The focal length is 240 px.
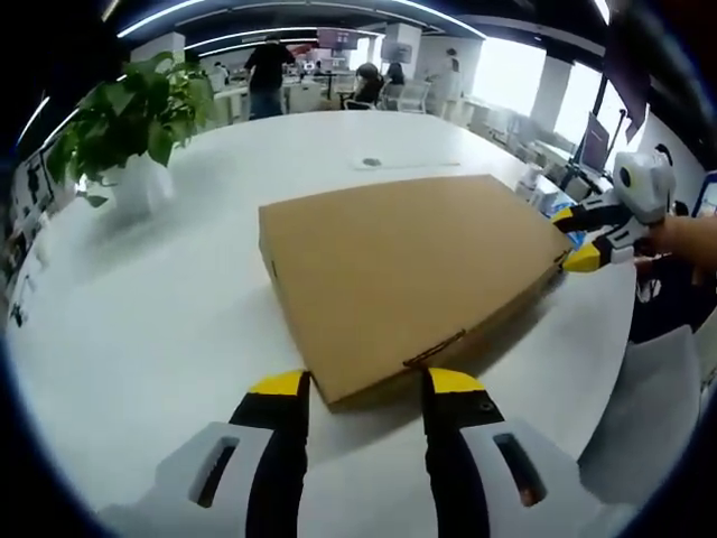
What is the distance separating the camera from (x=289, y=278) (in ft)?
0.405

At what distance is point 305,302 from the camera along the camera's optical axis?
0.377 feet

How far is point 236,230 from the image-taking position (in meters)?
0.286

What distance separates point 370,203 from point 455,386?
13.8 cm

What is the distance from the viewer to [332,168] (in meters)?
0.426

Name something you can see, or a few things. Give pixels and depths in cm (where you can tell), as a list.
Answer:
- potted plant [129,118]
- shoe box [408,270]: 13.5 cm
- white table [146,303]

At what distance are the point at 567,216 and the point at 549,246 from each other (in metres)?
0.083

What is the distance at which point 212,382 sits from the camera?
0.155 meters

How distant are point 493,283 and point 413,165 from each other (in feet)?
1.365

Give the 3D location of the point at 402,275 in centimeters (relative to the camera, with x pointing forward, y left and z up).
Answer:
(13.2, -2.0, -0.5)

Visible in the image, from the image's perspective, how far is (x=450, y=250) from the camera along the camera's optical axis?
0.496 feet

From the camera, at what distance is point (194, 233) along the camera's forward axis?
0.274 m

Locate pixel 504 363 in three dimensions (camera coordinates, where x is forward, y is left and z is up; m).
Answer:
(0.196, -0.139, -0.098)

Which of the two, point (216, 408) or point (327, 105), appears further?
point (327, 105)

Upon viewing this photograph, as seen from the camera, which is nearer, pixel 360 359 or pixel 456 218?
pixel 360 359

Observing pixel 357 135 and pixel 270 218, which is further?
pixel 357 135

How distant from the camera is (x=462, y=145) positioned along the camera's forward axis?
679 millimetres

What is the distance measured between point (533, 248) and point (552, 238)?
0.186 feet
